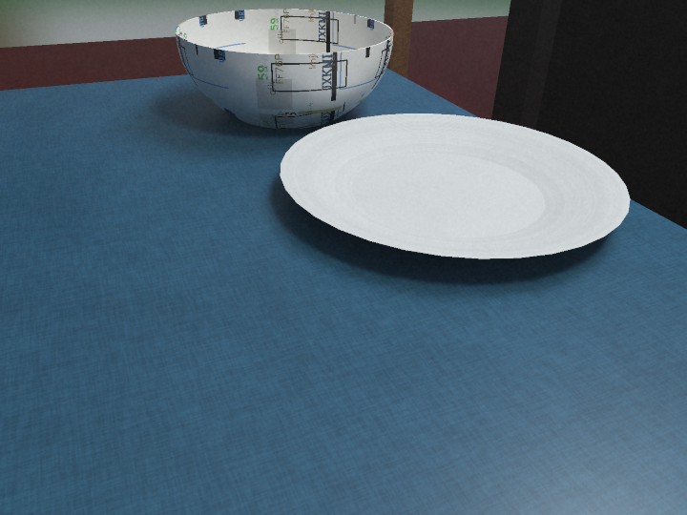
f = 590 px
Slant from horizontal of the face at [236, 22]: 85 deg
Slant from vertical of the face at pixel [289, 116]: 45 deg
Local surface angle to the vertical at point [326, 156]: 70 deg
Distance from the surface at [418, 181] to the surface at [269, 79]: 155 mm
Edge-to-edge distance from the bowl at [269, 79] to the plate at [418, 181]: 21 mm
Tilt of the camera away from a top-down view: 58 deg
